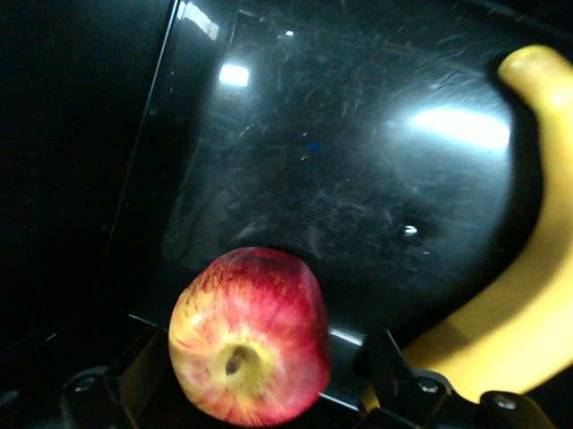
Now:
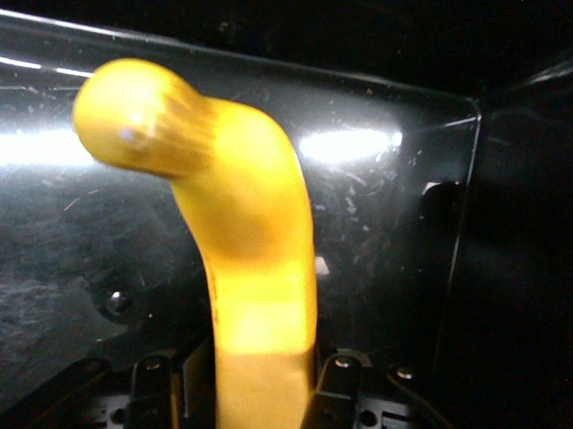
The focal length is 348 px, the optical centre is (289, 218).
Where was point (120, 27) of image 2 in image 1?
[504, 4]
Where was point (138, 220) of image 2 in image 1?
[449, 174]
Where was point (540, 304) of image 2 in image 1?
out of view
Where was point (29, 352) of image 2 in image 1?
[329, 252]
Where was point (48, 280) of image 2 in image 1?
[361, 202]
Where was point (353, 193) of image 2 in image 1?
out of view
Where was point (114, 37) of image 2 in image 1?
[492, 13]
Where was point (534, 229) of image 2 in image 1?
out of view
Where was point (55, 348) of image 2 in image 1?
[348, 254]
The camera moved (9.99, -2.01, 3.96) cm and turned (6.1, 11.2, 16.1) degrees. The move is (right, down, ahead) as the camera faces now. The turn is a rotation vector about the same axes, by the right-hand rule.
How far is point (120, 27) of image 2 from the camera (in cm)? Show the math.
In image 1: (504, 4)
Lens distortion: small
Without the rotation = (504, 4) rotated by (-6.1, -11.2, -16.1) degrees = (359, 31)
Parallax in x = 359 - 120 = 239 px
Pixels from centre = 359 - 289 = 70 px
Depth = (focal length · move right - pixels from centre · move ahead) / parallax = (348 · 9.99 - 70 · 3.96) / 239 = (3476.52 - 277.2) / 239 = 3199.32 / 239 = 13.4 cm
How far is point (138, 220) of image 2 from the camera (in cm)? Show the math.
In image 1: (449, 174)
Lens distortion: small
Without the rotation = (449, 174) rotated by (-6.1, -11.2, -16.1) degrees = (360, 182)
Parallax in x = 360 - 138 = 222 px
Pixels from centre = 360 - 289 = 71 px
Depth = (focal length · move right - pixels from centre · move ahead) / parallax = (348 · 9.99 - 71 · 3.96) / 222 = (3476.52 - 281.16) / 222 = 3195.36 / 222 = 14.4 cm
